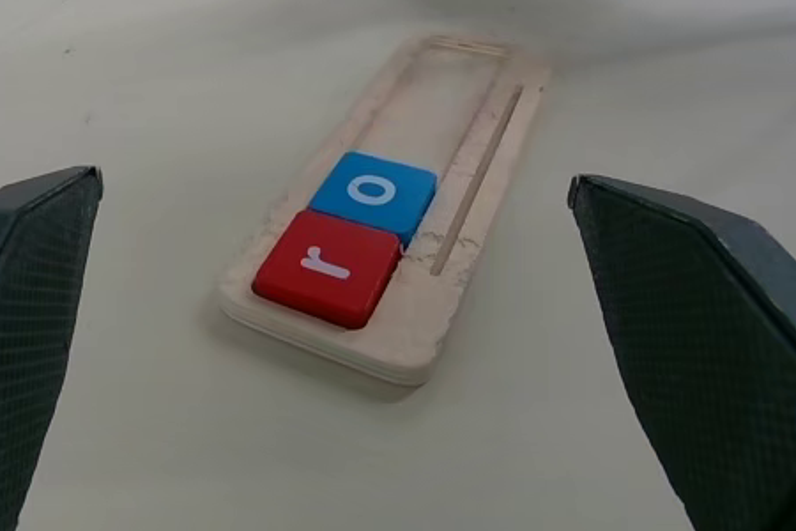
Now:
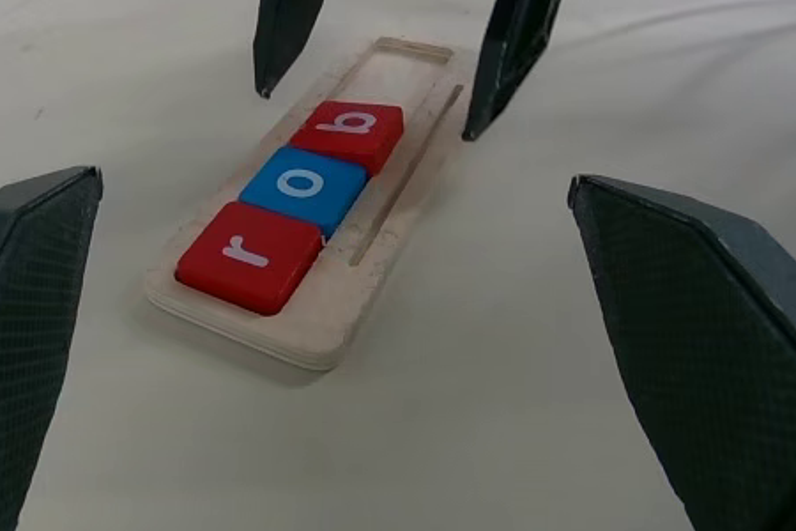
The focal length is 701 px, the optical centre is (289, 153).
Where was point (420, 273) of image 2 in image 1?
[502, 282]
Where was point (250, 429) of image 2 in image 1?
[349, 450]
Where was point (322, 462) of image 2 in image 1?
[429, 485]
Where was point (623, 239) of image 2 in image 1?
on the gripper
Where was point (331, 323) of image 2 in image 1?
[420, 336]
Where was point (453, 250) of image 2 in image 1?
[533, 257]
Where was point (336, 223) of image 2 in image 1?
[413, 232]
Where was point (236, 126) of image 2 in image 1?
[293, 130]
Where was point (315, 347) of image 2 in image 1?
[407, 362]
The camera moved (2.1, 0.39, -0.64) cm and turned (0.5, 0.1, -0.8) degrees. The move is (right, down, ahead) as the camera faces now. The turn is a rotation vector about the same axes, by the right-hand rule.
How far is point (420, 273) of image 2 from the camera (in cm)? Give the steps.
Same point in image 1: (502, 282)
Lens distortion: small
Without the rotation = (502, 282) rotated by (-0.5, -0.1, 0.8) degrees = (499, 291)
Shift in x = 499 - 420 = 79 px
Pixels from centre = 499 - 289 = 210 px
Depth = (focal length * move right - pixels from centre * move ahead) / shift = (701 * 2.1 - 210 * (-0.64)) / 79 = (1472.1 - (-134.4)) / 79 = 1606.5 / 79 = 20.3 cm
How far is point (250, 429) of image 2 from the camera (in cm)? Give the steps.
Same point in image 1: (349, 450)
Lens distortion: small
Without the rotation = (349, 450) rotated by (-0.5, -0.1, 0.8) degrees = (344, 458)
Shift in x = 344 - 250 = 94 px
Pixels from centre = 344 - 289 = 55 px
Depth = (focal length * move right - pixels from centre * move ahead) / shift = (701 * 2.1 - 55 * (-0.64)) / 94 = (1472.1 - (-35.2)) / 94 = 1507.3 / 94 = 16.0 cm
